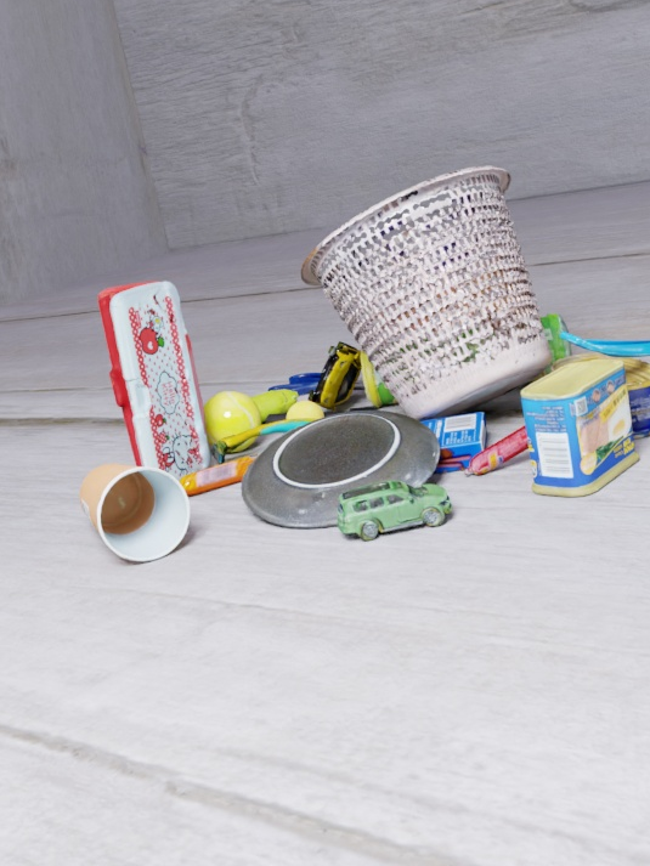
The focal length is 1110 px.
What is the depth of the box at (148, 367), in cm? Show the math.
Edge pixels: (136, 282), (175, 476)
Real span across the line of sight: about 19.4 cm
Apparent span = sqrt((175 - 136)^2 + (476 - 282)^2) = 198 px
Depth = focal length * real span / apparent span = 1110 * 19.4 / 198 = 108.8 cm
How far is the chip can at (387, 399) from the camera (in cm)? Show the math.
Edge pixels: (363, 385), (568, 342)
Real span across the line of sight: about 22.7 cm
Apparent span = sqrt((568 - 363)^2 + (385 - 342)^2) = 209 px
Depth = focal length * real span / apparent span = 1110 * 22.7 / 209 = 120.6 cm
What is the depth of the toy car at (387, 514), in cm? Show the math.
Edge pixels: (337, 520), (449, 497)
Real span across the line of sight: about 9.0 cm
Apparent span = sqrt((449 - 337)^2 + (520 - 497)^2) = 114 px
Depth = focal length * real span / apparent span = 1110 * 9.0 / 114 = 87.6 cm
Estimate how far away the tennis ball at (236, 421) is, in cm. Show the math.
Edge pixels: (204, 418), (262, 418)
Real span across the line of sight: about 6.1 cm
Apparent span = 262 - 204 = 58 px
Depth = focal length * real span / apparent span = 1110 * 6.1 / 58 = 116.7 cm
